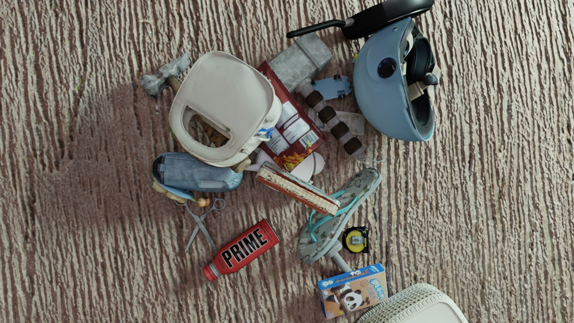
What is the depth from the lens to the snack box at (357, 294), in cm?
92.2
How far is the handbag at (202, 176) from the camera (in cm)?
87.3
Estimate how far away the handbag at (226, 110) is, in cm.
79.8
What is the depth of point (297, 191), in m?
0.819
